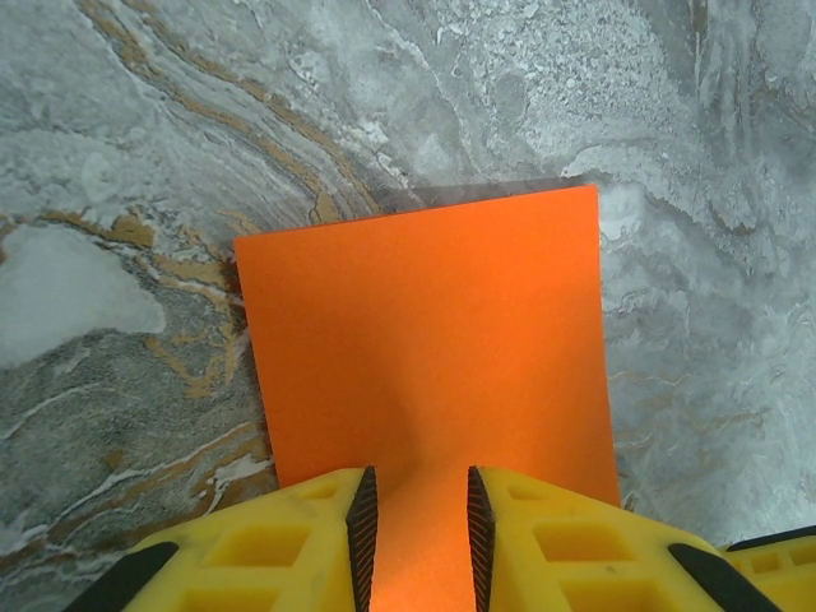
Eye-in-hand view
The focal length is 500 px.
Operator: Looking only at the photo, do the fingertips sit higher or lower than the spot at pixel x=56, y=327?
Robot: lower
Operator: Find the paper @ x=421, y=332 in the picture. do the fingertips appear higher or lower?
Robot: lower
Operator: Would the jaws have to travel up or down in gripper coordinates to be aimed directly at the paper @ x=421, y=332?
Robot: up
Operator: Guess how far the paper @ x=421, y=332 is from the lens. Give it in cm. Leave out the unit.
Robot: 10.1
